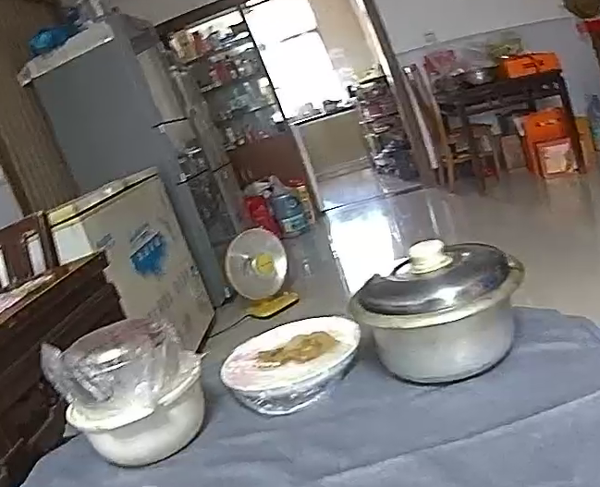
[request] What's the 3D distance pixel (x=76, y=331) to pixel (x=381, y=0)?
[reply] A straight line from pixel (x=76, y=331) to pixel (x=381, y=0) would be 4294mm long.
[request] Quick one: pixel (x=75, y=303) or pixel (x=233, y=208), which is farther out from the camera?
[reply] Between pixel (x=233, y=208) and pixel (x=75, y=303), the one lying at greater depth is pixel (x=233, y=208).
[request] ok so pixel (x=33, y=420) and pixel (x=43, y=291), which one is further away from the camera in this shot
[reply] In this photo, of pixel (x=33, y=420) and pixel (x=43, y=291), the more distant one is pixel (x=43, y=291).
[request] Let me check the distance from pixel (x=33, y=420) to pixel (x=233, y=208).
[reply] The segment joining pixel (x=33, y=420) and pixel (x=233, y=208) has a length of 3288mm.
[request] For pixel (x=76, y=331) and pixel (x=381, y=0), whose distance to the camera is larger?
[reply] Of pixel (x=76, y=331) and pixel (x=381, y=0), the one with the larger depth is pixel (x=381, y=0).
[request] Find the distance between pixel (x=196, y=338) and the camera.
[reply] In camera coordinates, pixel (x=196, y=338) has a depth of 2582mm.
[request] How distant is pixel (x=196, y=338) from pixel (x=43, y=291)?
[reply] Measured point to point, pixel (x=43, y=291) and pixel (x=196, y=338) are 1722mm apart.
